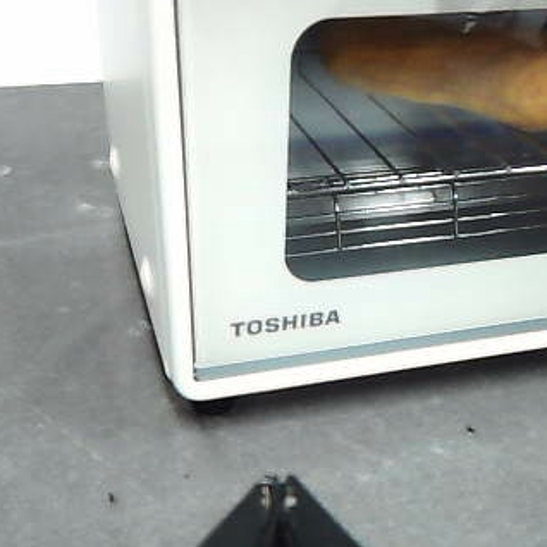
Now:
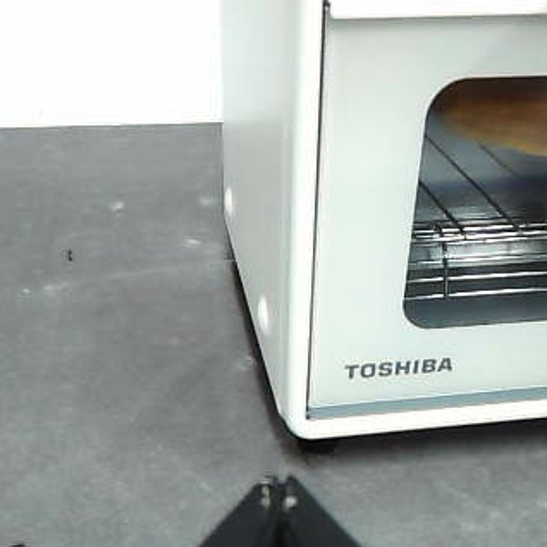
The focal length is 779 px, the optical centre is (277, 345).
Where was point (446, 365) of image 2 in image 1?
[333, 318]
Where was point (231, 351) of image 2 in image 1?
[124, 317]
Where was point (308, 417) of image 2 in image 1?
[197, 378]
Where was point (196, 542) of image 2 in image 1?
[87, 514]
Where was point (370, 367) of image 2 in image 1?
[256, 323]
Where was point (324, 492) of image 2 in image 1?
[222, 455]
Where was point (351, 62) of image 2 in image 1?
[204, 3]
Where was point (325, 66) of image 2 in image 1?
[179, 6]
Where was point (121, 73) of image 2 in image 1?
[4, 30]
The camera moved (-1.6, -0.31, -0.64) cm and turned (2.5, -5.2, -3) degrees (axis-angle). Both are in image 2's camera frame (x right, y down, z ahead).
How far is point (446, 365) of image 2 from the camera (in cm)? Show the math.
Same point in image 1: (333, 318)
Lens distortion: small
With the camera's turn undone = (333, 318) rotated by (-2.5, 5.2, 3) degrees = (405, 357)
Parallax in x = 405 - 446 = -41 px
Pixels from centre = 405 - 277 = 128 px
Depth = (focal length × move right - pixels from centre × move ahead) / parallax = (779 × (-1.6) - 128 × (-0.64)) / (-41) = (-1246.4 - (-81.92)) / (-41) = -1164.48 / (-41) = 28.4 cm
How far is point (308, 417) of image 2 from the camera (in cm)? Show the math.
Same point in image 1: (197, 378)
Lens distortion: small
With the camera's turn undone = (197, 378) rotated by (-2.5, 5.2, 3) degrees = (265, 409)
Parallax in x = 265 - 308 = -43 px
Pixels from centre = 265 - 277 = -12 px
Depth = (focal length × move right - pixels from centre × move ahead) / parallax = (779 × (-1.6) - (-12) × (-0.64)) / (-43) = (-1246.4 - 7.68) / (-43) = -1254.08 / (-43) = 29.2 cm
